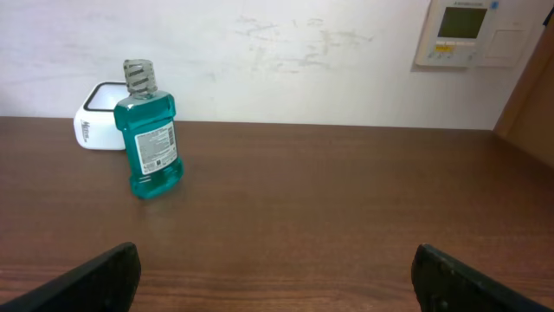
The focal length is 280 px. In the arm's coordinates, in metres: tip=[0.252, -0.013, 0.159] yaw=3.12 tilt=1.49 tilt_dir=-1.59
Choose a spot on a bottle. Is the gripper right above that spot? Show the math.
Bottle: pixel (152, 142)
Going straight down, the gripper lands: below the picture
Gap right in the picture ≈ -0.153 m
Gap up in the picture ≈ 0.252 m
Picture right, in the arm's axes = (cos(yaw), sin(yaw)) = (cos(3.12), sin(3.12)) = (-1.000, 0.022)
Picture up, in the arm's axes = (-sin(yaw), cos(yaw)) = (-0.022, -1.000)
Move = gap right × picture right + gap up × picture up = -0.153 × (-1.000, 0.022) + 0.252 × (-0.022, -1.000) = (0.147, -0.255) m
New position = tip + move = (0.252, -0.013) + (0.147, -0.255) = (0.399, -0.268) m
Distance to move = √(0.147² + (-0.255)²) = 0.294 m
Lined up (within 0.02 m)? 0.294 ≥ 0.02, so no
